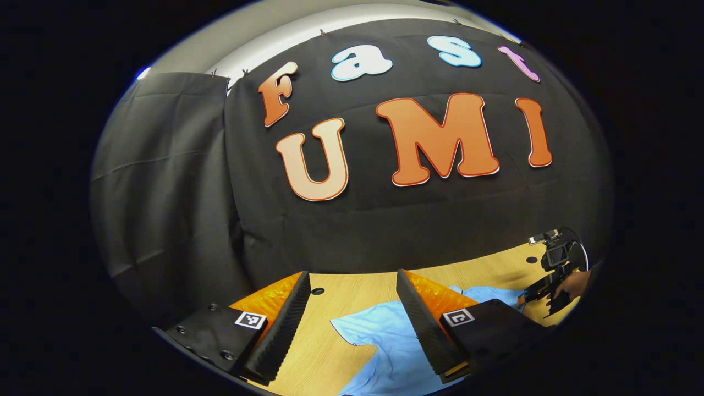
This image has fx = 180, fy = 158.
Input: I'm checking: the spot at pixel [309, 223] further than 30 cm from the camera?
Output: yes
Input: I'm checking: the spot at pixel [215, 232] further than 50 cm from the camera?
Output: yes
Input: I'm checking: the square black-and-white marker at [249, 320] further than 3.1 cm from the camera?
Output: yes
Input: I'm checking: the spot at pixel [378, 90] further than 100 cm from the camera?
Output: no
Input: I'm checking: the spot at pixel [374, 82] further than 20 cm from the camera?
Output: yes
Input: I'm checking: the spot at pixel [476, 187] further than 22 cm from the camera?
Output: yes
